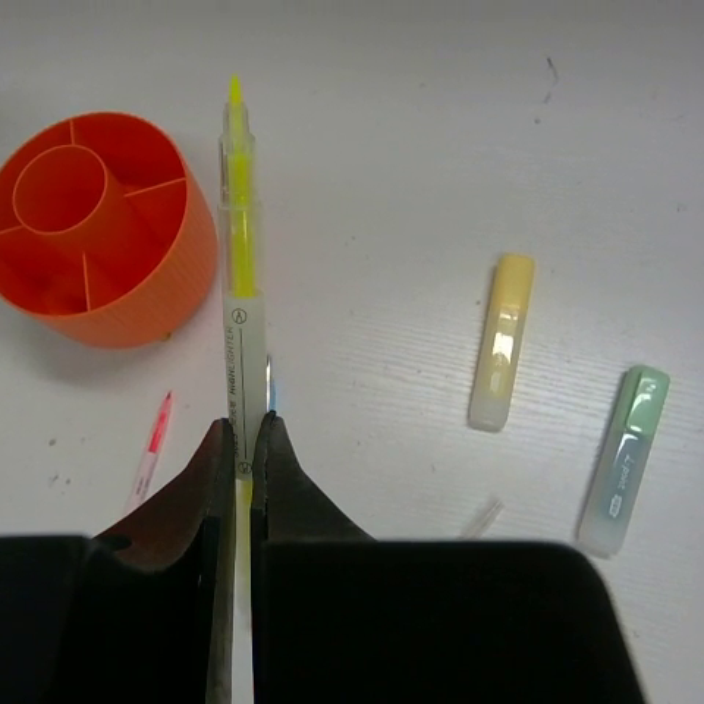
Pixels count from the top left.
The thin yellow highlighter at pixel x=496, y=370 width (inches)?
I'd estimate 0.9 in.
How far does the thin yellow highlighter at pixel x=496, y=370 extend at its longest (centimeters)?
I'd say 12.0 cm.
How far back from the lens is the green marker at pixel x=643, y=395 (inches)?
Estimated at 14.0 in.
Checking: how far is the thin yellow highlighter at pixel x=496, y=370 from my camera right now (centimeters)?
It's 37.4 cm away.
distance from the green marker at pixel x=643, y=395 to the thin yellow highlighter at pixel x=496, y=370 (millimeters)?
Just about 88 mm.
